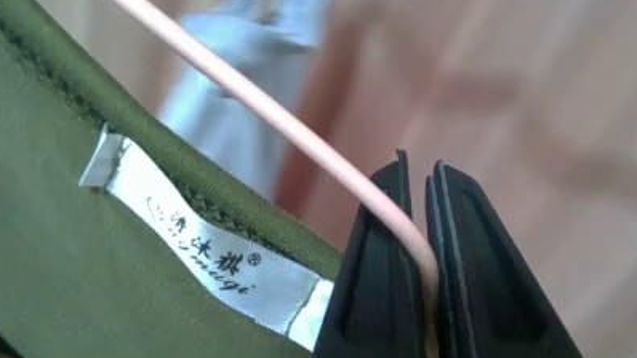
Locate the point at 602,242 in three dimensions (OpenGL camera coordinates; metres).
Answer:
(0.358, -0.079, -0.617)

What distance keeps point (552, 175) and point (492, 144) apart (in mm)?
82

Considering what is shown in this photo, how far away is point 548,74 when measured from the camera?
0.531m

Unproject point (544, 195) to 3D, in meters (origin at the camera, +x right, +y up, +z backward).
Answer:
(0.275, -0.020, -0.607)

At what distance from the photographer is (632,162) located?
552 millimetres

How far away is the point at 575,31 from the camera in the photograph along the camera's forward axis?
50.0cm

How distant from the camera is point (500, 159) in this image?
0.600 metres

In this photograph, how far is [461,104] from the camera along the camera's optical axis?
58.1 cm

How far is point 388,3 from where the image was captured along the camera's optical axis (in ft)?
1.794

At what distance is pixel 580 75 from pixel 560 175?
0.123 metres

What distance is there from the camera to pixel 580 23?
0.494 metres

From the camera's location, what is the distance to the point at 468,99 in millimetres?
577

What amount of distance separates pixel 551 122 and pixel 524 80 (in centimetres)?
5.9

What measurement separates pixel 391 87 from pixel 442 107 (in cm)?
6.4

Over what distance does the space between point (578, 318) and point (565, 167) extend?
0.845 feet

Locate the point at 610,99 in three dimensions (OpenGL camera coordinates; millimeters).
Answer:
(310, 85, -524)

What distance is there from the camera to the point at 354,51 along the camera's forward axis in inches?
23.18
